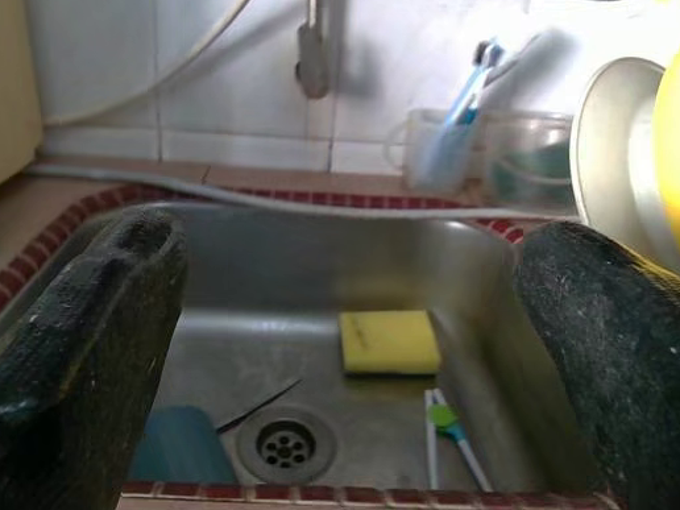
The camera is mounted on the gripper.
Input: Using the usual image convention with the origin at the top-left corner, which has a greater row index: the yellow sponge or the round drain?
Output: the round drain
Input: If y counts upward from the bottom of the image, does min(y of the round drain, y of the yellow sponge) equal the y of the round drain?
Output: yes
